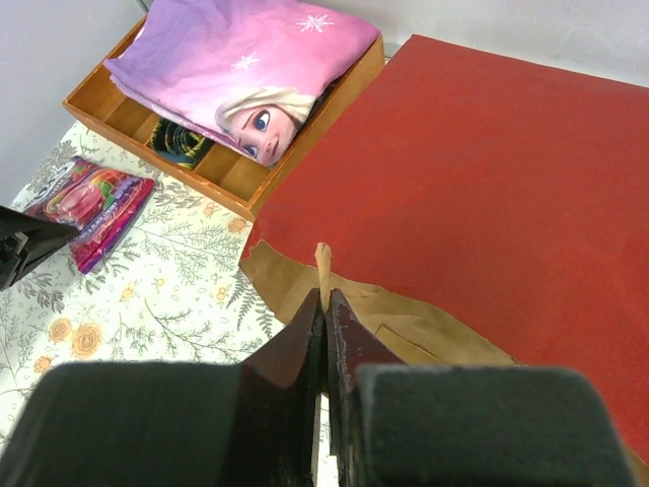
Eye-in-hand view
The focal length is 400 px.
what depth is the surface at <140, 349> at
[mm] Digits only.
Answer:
419
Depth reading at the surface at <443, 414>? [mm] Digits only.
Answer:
32
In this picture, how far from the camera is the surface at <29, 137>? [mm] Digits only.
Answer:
579
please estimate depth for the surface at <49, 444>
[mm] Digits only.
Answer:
31
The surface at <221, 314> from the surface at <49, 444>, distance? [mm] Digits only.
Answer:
399
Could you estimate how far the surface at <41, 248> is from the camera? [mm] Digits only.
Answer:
397
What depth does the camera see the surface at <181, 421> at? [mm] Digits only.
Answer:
32
